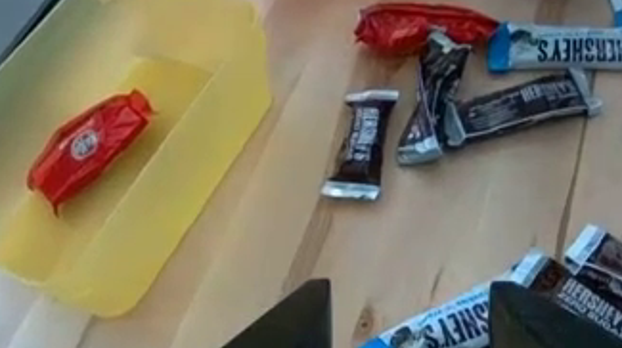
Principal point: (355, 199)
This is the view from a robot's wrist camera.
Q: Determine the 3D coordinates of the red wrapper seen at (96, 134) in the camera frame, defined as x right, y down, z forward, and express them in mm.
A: (-152, -38, 363)
